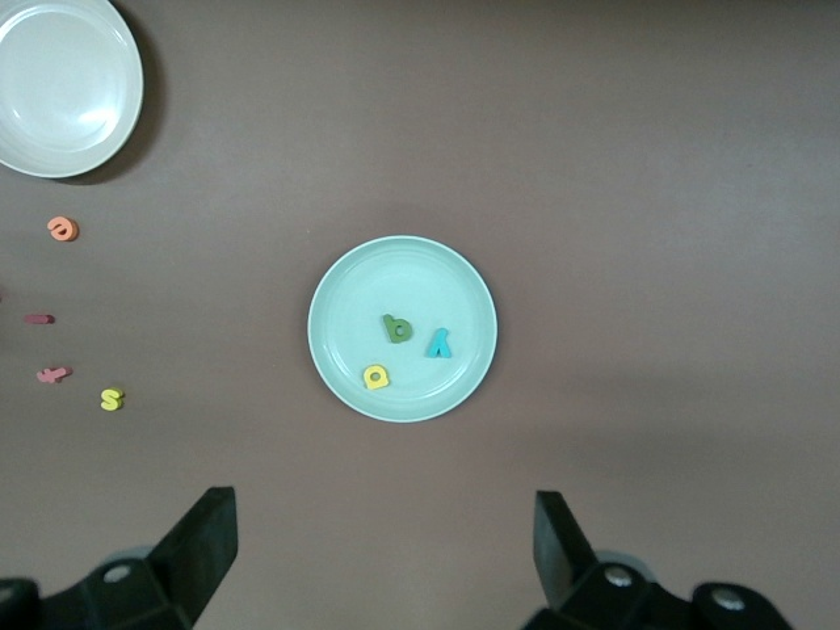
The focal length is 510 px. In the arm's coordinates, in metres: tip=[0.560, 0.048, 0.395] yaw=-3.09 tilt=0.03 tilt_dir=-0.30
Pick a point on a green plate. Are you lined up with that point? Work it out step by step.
Green plate: at (341, 282)
Where the gripper would land: (420, 333)
Offset right in the picture ≈ -0.082 m
Offset up in the picture ≈ 0.057 m
Picture right, in the arm's axes = (cos(yaw), sin(yaw)) = (cos(-3.09), sin(-3.09)) = (-0.999, -0.052)
Picture up, in the arm's axes = (-sin(yaw), cos(yaw)) = (0.052, -0.999)
Move = offset right × picture right + offset up × picture up = -0.082 × (-0.999, -0.052) + 0.057 × (0.052, -0.999) = (0.085, -0.053) m
Target = tip + move = (0.560, 0.048) + (0.085, -0.053) = (0.645, -0.005) m
Distance to move = √(0.085² + (-0.053)²) = 0.100 m
Lined up (within 0.02 m)? 0.100 ≥ 0.02, so no
